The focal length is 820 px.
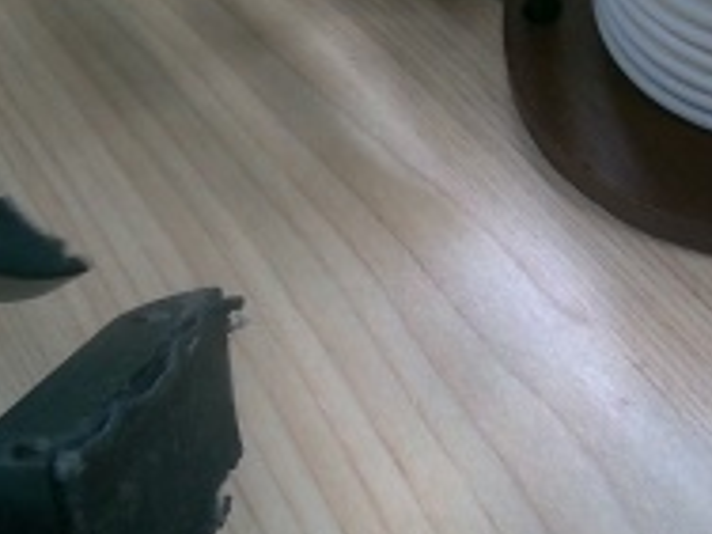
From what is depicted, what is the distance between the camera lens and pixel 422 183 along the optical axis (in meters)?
0.173

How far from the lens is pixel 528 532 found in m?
0.136

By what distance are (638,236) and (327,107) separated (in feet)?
0.247

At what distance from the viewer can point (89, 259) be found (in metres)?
0.185

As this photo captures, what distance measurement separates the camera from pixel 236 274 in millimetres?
174

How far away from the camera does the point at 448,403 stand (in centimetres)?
15.0

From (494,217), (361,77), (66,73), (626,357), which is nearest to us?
(626,357)

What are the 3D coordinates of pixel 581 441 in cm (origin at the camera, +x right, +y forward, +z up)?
(4.0, 14.0, -3.1)

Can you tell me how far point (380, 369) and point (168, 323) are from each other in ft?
0.231

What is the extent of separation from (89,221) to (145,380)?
0.117 metres

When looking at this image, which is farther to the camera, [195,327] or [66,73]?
[66,73]

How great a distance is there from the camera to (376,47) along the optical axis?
0.193 m

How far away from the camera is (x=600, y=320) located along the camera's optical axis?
149 millimetres

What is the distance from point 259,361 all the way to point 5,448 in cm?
9.5

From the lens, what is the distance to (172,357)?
85mm

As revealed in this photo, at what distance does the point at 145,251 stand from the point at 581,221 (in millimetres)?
91

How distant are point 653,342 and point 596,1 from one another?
0.070 m

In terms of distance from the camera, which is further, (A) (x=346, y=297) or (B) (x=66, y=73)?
(B) (x=66, y=73)

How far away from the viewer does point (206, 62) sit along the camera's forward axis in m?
0.203

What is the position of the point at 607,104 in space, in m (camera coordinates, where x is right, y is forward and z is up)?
(0.050, 0.158, 0.032)

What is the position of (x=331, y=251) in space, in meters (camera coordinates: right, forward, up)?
(-0.004, 0.171, 0.003)

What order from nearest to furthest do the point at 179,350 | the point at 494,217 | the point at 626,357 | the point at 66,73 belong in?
1. the point at 179,350
2. the point at 626,357
3. the point at 494,217
4. the point at 66,73
